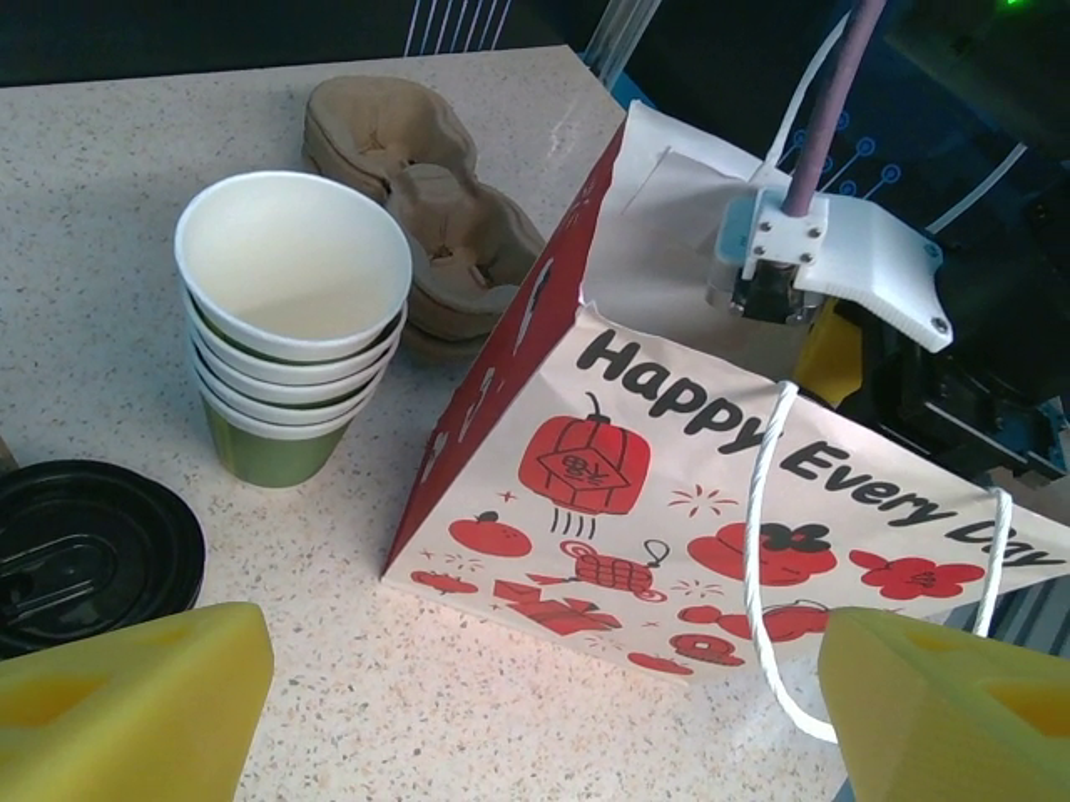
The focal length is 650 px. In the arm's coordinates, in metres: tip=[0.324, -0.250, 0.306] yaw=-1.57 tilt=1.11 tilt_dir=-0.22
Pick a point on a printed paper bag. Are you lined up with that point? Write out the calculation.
Printed paper bag: at (703, 485)
Spot straight below the gripper: (306, 773)
Gap right in the image ≈ 0.093 m
Gap up in the image ≈ 0.080 m
Image right, in the arm's axes = (cos(yaw), sin(yaw)) = (cos(-1.57), sin(-1.57)) = (0.001, -1.000)
Image up, in the arm's axes = (-sin(yaw), cos(yaw)) = (1.000, 0.001)
Move = gap right × image right + gap up × image up = 0.093 × (0.001, -1.000) + 0.080 × (1.000, 0.001) = (0.080, -0.093) m
New position = tip + move = (0.324, -0.250) + (0.080, -0.093) = (0.404, -0.343) m
Length of the move = √(0.080² + (-0.093)²) = 0.123 m
Lined up (within 0.02 m)? 0.123 ≥ 0.02, so no
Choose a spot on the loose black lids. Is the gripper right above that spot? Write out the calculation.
Loose black lids: at (84, 553)
Spot straight below the gripper: (306, 773)
Gap right in the image ≈ -0.118 m
Gap up in the image ≈ 0.077 m
Image right, in the arm's axes = (cos(yaw), sin(yaw)) = (cos(-1.57), sin(-1.57)) = (0.001, -1.000)
Image up, in the arm's axes = (-sin(yaw), cos(yaw)) = (1.000, 0.001)
Move = gap right × image right + gap up × image up = -0.118 × (0.001, -1.000) + 0.077 × (1.000, 0.001) = (0.077, 0.118) m
New position = tip + move = (0.324, -0.250) + (0.077, 0.118) = (0.401, -0.132) m
Length of the move = √(0.077² + 0.118²) = 0.141 m
Lined up (within 0.02 m)? 0.141 ≥ 0.02, so no
